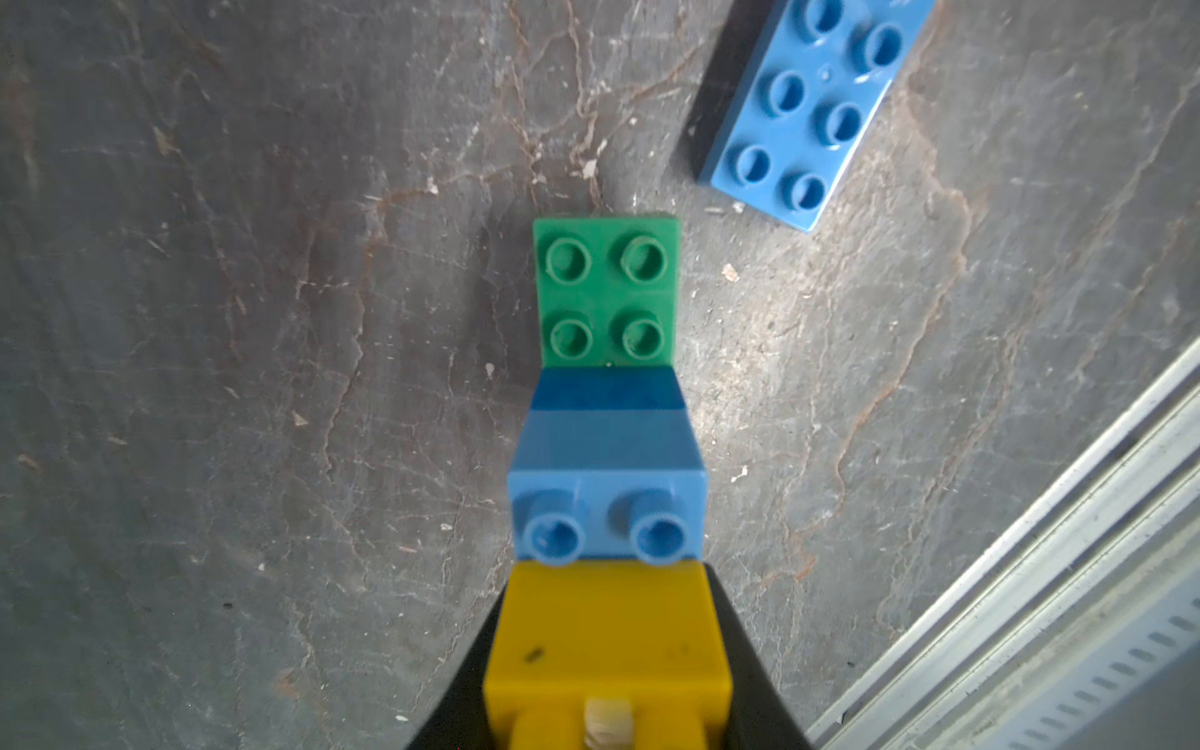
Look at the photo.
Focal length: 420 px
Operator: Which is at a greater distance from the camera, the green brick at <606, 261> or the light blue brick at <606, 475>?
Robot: the green brick
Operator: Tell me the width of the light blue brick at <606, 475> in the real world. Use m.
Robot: around 0.031 m
